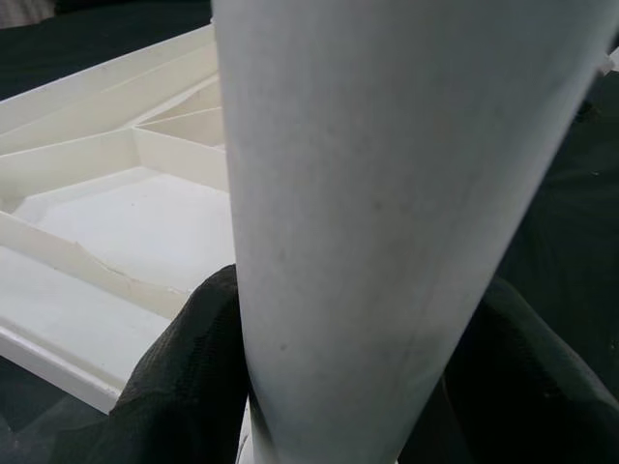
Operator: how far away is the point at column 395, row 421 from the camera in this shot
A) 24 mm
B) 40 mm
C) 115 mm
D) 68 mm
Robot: D)
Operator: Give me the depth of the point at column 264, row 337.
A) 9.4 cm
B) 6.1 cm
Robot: B)
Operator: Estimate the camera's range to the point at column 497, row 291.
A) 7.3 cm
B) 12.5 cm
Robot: A)
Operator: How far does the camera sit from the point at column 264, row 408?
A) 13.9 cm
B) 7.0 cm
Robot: B)
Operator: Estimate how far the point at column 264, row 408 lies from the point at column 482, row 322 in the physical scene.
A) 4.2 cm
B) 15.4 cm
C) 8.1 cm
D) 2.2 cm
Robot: A)
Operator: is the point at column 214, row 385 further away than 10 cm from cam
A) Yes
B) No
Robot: B)
